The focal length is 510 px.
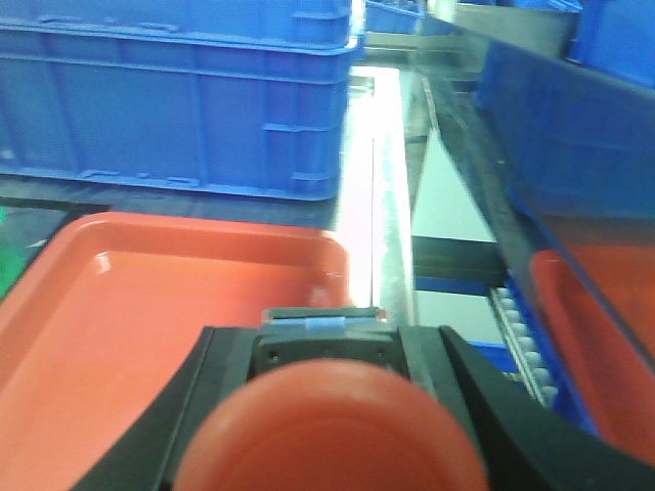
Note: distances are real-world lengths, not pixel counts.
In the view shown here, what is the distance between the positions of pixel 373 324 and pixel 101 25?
44.1cm

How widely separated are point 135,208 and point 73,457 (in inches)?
10.50

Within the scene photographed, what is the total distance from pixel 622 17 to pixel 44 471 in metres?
0.711

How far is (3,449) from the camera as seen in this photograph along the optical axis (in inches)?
12.46

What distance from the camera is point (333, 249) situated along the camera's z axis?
44.6 centimetres

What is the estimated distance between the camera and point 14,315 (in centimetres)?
36.9

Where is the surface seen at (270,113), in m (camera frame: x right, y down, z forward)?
(-0.053, -0.111, 0.485)

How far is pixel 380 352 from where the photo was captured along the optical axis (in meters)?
0.112

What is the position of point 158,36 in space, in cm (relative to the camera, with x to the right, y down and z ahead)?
(-14.7, -16.9, 44.4)

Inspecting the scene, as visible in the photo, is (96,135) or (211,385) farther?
(96,135)

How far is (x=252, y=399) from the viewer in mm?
79

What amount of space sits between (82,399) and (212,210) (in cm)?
23.0

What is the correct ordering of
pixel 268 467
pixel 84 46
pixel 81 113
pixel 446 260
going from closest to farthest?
1. pixel 268 467
2. pixel 84 46
3. pixel 81 113
4. pixel 446 260

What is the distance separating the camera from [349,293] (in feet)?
1.314

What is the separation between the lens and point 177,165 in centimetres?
53.2

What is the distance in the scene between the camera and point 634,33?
1.905 feet

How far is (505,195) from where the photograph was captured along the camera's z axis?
63.0 cm

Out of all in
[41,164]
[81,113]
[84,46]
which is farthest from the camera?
[41,164]

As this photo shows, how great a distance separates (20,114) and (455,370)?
1.780 feet

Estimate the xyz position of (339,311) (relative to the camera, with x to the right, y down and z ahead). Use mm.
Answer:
(3, 21, 130)

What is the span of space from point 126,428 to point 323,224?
0.861 ft

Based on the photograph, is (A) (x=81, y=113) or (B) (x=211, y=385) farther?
(A) (x=81, y=113)

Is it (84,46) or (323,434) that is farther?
(84,46)
